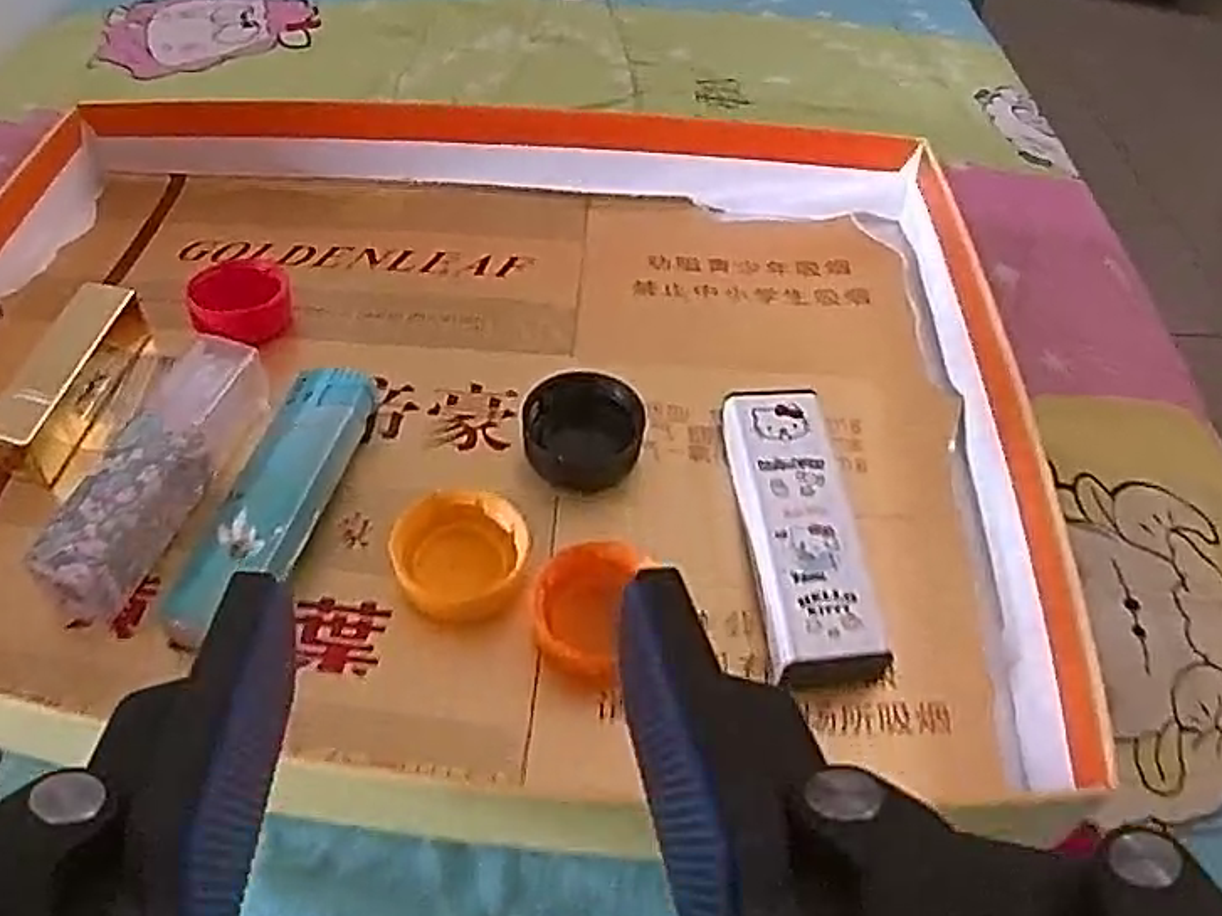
Question: Moving leftward in the image from the floral lighter at x=273, y=510, is the gripper heading toward or away from the black cap at x=585, y=429?
Answer: away from

Question: If the camera swivels sideways, in which direction, left or right, does the red cap at x=241, y=303 get centred before it is lost?
Answer: left

Question: Dragging the mouse pointer from the black cap at x=585, y=429 to the floral lighter at x=273, y=510 in this image, which way would it move, right or left?
Answer: left

